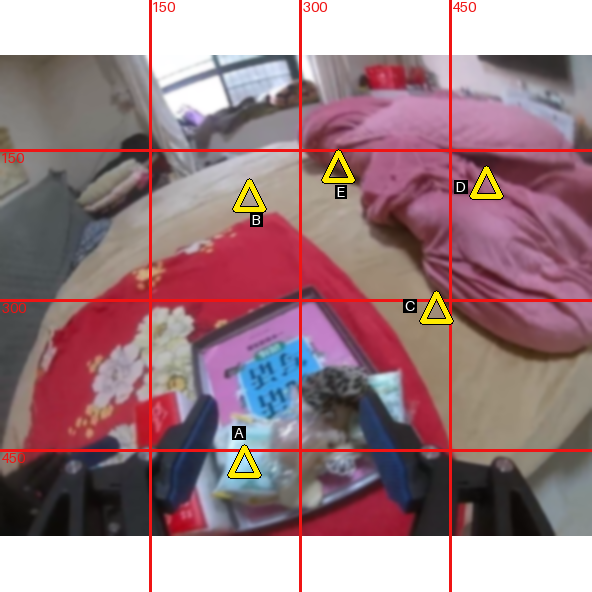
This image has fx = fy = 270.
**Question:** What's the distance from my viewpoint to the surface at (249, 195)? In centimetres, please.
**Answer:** 94.3 cm

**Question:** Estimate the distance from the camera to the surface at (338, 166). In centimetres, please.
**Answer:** 86.6 cm

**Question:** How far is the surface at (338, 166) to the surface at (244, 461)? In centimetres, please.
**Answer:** 91.1 cm

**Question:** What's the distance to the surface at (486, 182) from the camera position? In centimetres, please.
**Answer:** 34.8 cm

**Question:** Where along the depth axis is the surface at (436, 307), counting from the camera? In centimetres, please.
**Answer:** 39.2 cm

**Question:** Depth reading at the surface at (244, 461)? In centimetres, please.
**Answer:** 22.0 cm

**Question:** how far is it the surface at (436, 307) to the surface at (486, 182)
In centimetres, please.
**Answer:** 24.2 cm

